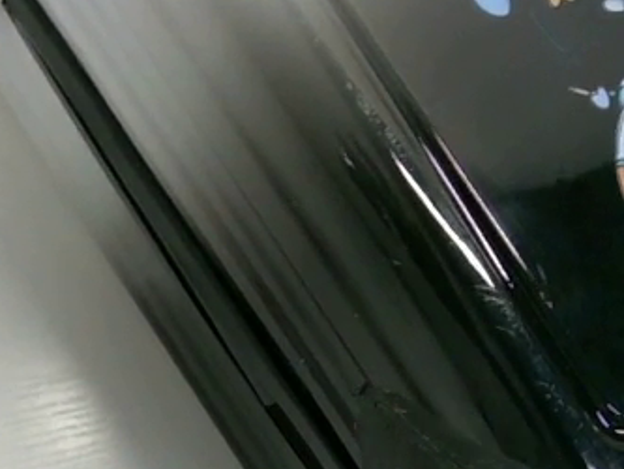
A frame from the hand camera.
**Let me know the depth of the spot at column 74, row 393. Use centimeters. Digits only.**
37.0

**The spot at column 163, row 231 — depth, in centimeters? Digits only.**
29.2

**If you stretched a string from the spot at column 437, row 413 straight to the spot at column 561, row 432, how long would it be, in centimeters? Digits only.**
3.6

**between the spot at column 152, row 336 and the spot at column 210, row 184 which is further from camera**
spot at column 152, row 336

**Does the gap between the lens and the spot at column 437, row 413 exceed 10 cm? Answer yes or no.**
Yes

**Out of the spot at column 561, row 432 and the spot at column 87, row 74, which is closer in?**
spot at column 561, row 432

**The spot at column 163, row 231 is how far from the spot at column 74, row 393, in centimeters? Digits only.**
13.2

